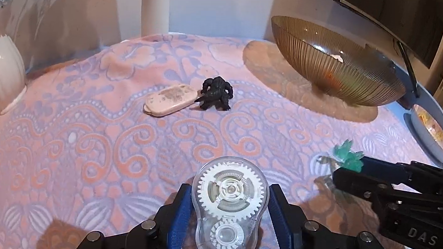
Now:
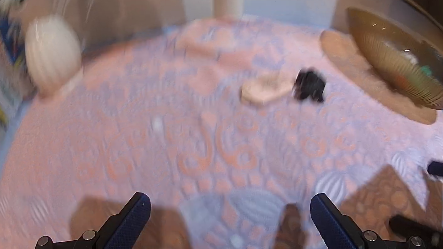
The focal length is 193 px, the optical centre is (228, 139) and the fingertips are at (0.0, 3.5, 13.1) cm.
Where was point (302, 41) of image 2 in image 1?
[223, 53]
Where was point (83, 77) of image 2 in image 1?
[25, 95]
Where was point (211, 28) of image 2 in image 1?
[134, 46]
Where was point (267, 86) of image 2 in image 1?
[168, 98]
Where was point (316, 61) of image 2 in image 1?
[233, 71]
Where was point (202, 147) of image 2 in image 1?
[102, 158]
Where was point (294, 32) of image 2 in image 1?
[217, 44]
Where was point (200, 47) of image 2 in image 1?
[120, 65]
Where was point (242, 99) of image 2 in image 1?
[144, 112]
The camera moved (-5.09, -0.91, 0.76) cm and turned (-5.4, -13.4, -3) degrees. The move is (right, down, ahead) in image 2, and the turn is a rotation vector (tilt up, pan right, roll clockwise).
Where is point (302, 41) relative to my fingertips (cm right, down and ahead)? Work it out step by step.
Same point in image 1: (223, 53)
Lens distortion: too large to triangulate
Depth ≈ 25.2 cm
Right of the camera ≈ 11.2 cm
Down from the camera ≈ -14.9 cm
From the fingertips = (right, down, depth) - fingertips = (11.2, -14.9, 25.2) - (0.0, 3.5, 13.1) = (11.2, -18.4, 12.1) cm
Between the fingers? no
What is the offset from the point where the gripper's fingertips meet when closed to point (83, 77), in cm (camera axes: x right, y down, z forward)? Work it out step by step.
Same point in image 1: (25, 95)
Lens distortion: too large to triangulate
Depth ≈ 21.3 cm
Right of the camera ≈ -21.5 cm
Down from the camera ≈ -9.2 cm
From the fingertips = (right, down, depth) - fingertips = (-21.5, -9.2, 21.3) - (0.0, 3.5, 13.1) = (-21.5, -12.7, 8.2) cm
Between the fingers? no
